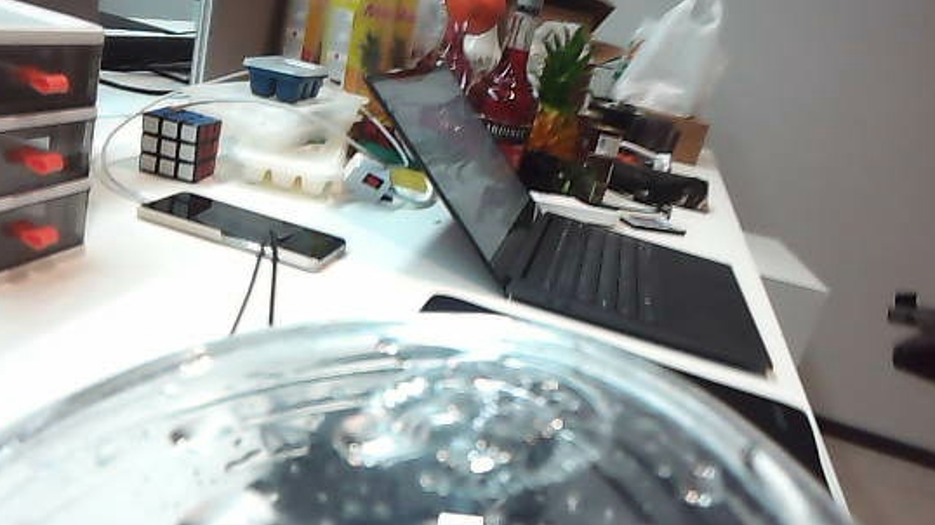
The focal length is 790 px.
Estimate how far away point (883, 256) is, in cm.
196.8
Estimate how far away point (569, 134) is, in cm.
105.1
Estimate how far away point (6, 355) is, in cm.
42.2
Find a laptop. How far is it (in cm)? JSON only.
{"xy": [628, 285], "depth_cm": 73.1}
